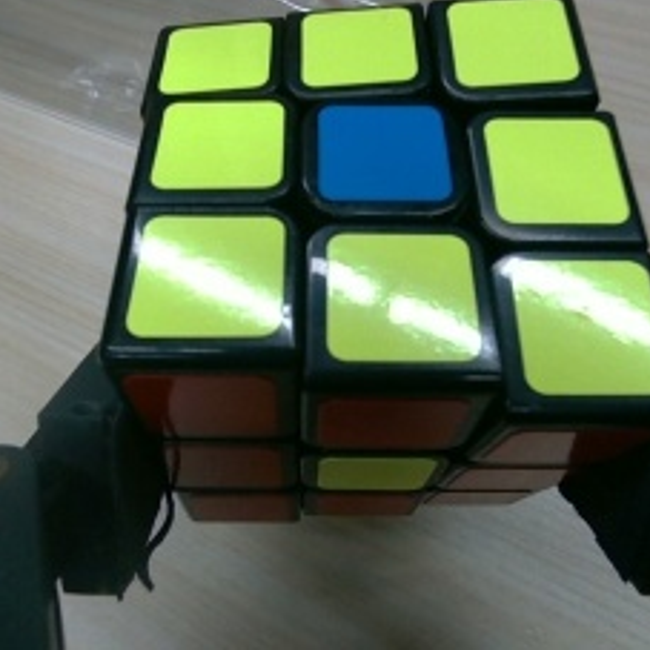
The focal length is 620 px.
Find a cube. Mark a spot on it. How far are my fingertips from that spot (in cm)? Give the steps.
Where the fingertips would meet: at (354, 342), depth ≈ 11.2 cm
Cube: at (511, 55), depth ≈ 7.7 cm
Ahead = object depth - fingertip depth = 7.7 - 11.2 = -3.5 cm
Right of the fingertips ≈ 1.7 cm
Down from the fingertips ≈ -3.7 cm
Total distance = √(ahead² + right² + down²) = √((-3.5)² + 1.7² + (-3.7)²) = 5.4 cm
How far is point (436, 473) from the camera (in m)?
0.078
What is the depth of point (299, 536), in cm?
13.2
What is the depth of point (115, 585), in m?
0.069
